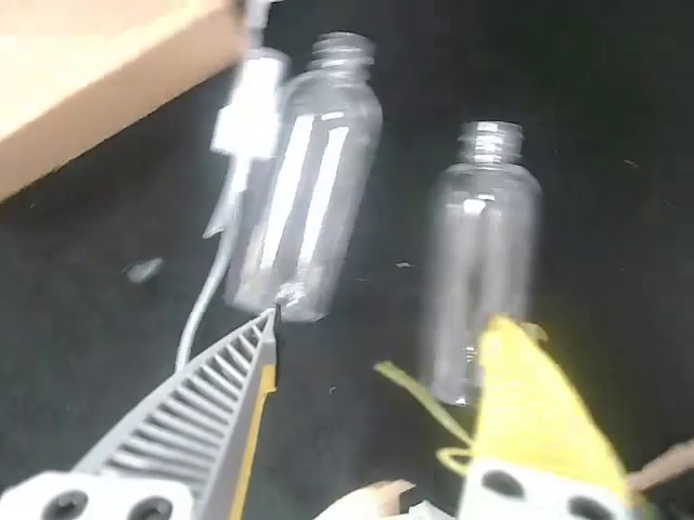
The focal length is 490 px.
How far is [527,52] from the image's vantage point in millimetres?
219

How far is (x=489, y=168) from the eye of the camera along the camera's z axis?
0.221m

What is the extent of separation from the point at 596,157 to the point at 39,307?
274 millimetres

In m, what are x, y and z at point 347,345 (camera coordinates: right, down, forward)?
(0.006, 0.044, 0.236)

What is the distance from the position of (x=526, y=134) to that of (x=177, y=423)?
19.2cm

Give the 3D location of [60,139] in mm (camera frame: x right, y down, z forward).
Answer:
(-122, -51, 220)

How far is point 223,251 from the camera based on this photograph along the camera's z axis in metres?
0.238

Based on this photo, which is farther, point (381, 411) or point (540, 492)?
point (381, 411)

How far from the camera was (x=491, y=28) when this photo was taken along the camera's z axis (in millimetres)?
220

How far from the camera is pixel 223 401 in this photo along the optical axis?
9.8 centimetres

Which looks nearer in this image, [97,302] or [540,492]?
[540,492]

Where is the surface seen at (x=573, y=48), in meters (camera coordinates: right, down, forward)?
(0.104, -0.090, 0.217)

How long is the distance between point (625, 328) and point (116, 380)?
9.55 inches

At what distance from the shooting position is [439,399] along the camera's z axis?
23.1 centimetres

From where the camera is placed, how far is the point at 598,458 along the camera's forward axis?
0.082 m

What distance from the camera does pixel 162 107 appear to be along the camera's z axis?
236 mm

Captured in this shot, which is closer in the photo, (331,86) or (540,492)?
(540,492)

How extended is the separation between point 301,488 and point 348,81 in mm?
196

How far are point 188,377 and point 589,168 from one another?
19.5 cm

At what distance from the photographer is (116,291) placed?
0.245 metres

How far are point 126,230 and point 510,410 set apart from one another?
205 millimetres
